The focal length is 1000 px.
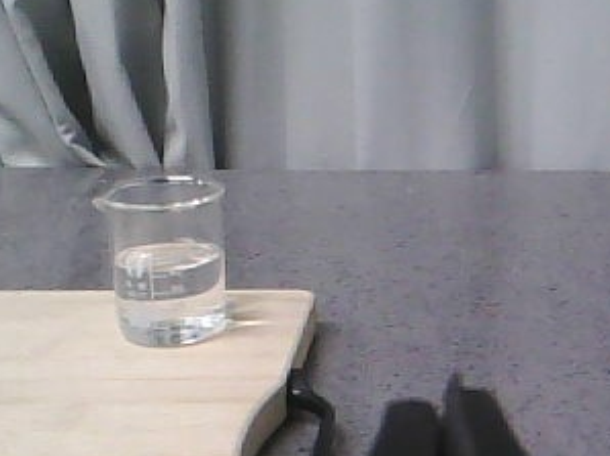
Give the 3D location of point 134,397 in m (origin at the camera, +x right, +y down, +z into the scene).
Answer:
(-0.060, 0.061, 0.377)

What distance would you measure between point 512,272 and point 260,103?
342 millimetres

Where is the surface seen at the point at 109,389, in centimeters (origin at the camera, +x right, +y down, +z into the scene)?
(-7.1, 5.9, 38.6)

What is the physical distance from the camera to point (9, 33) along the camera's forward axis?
790mm

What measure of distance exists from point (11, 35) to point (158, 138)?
0.129 m

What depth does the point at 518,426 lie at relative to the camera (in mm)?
374

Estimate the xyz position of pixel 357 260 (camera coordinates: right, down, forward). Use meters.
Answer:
(0.030, 0.019, 0.572)

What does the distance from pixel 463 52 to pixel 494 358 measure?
378 mm

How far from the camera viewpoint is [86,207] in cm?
70.7

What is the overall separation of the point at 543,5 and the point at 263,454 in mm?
482

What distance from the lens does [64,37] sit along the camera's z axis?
0.796 meters

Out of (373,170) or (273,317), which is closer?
(273,317)

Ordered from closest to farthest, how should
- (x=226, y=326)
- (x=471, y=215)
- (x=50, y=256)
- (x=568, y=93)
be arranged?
(x=226, y=326) < (x=50, y=256) < (x=471, y=215) < (x=568, y=93)

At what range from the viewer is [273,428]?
37.9 cm

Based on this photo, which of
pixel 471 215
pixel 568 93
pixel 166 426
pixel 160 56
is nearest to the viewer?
pixel 166 426

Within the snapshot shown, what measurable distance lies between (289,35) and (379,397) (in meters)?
0.457

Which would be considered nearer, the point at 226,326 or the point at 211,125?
the point at 226,326

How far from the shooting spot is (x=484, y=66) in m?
0.761

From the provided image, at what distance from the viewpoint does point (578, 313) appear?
1.569 ft

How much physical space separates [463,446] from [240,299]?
0.375m

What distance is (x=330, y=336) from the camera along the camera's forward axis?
1.538 ft

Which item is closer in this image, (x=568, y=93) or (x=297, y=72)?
(x=568, y=93)

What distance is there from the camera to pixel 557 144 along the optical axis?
764 mm
